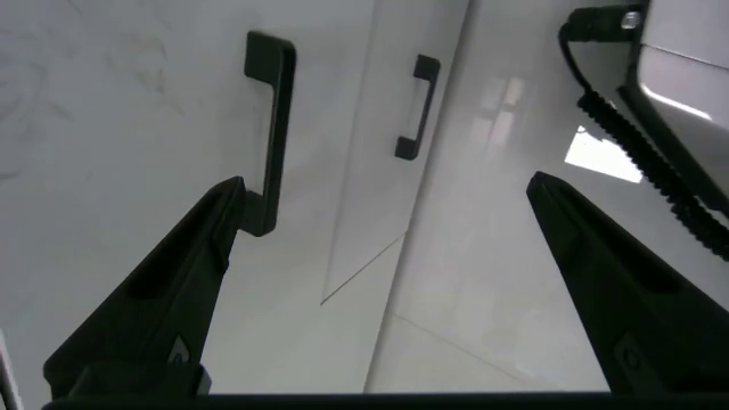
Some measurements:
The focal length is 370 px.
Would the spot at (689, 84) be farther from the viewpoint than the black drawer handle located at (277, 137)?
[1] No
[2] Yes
2
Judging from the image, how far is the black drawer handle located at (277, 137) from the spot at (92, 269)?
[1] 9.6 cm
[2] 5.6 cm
1
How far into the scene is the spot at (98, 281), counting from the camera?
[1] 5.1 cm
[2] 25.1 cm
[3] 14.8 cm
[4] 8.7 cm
3
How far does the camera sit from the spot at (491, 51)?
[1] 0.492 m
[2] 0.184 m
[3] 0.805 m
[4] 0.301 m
1
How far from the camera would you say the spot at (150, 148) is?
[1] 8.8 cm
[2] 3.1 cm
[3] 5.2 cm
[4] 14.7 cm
4
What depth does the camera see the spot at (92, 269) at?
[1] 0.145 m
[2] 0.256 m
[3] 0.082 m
1
